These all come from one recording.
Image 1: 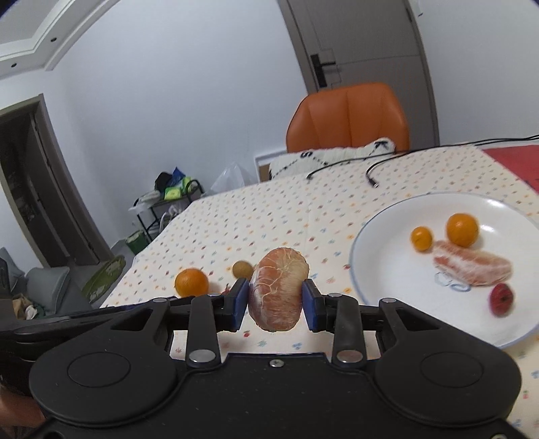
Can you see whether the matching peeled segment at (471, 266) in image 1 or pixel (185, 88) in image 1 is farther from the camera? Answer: Pixel (185, 88) in image 1.
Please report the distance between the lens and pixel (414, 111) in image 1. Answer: 1.441m.
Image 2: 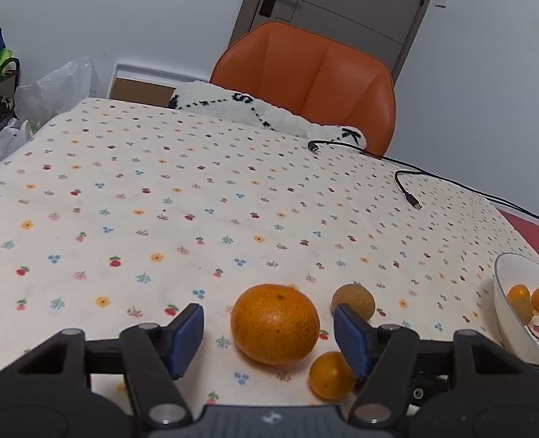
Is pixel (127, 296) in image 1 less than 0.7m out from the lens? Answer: Yep.
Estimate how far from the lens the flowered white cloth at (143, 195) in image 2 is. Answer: 0.257m.
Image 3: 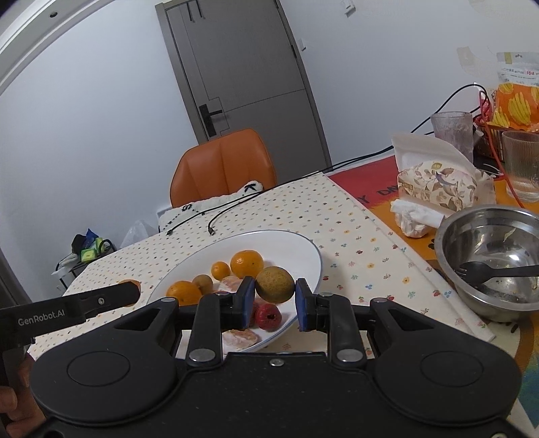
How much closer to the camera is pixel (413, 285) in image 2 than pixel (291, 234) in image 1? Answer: 0.085m.
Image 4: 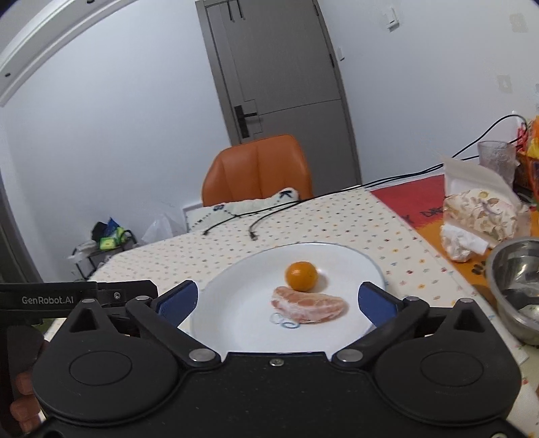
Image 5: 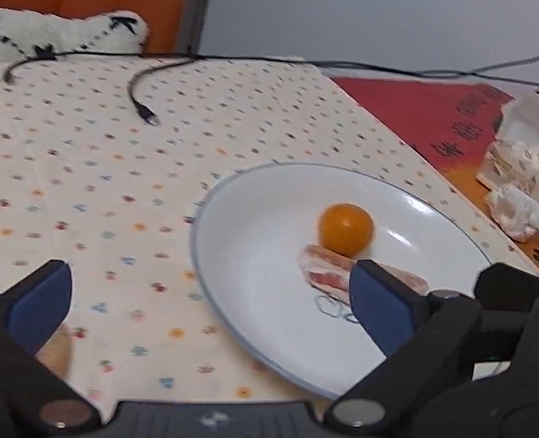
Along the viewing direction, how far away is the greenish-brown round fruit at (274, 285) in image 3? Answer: 0.127m.
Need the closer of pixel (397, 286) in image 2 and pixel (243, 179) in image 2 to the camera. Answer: Pixel (397, 286) in image 2.
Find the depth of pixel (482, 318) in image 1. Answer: 0.143m.
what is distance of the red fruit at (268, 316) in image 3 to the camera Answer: 0.216m.
